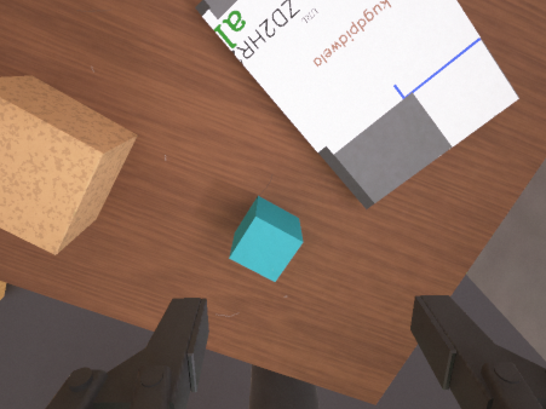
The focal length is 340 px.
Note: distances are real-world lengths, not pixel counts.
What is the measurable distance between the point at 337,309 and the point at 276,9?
0.23 m

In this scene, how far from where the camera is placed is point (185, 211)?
9.87 inches

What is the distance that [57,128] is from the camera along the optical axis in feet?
0.58

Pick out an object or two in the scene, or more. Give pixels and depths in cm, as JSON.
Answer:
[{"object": "cube", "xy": [266, 238], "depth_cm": 22.0}, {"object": "book", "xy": [358, 38], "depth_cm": 19.4}, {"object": "box", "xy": [30, 160], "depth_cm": 18.2}]

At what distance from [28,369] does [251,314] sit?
1.66 metres

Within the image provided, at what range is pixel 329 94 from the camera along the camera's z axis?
0.681 feet

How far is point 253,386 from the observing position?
1.526 feet

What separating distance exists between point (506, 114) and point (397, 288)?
0.15m

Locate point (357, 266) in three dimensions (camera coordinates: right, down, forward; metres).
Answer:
(0.065, 0.047, 0.270)

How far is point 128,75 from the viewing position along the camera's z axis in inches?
8.34

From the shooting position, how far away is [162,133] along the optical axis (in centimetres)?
22.7

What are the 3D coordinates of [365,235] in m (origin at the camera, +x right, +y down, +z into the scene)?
(0.069, 0.022, 0.259)

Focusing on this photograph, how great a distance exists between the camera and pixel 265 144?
231mm

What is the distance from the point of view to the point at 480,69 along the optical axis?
202 millimetres
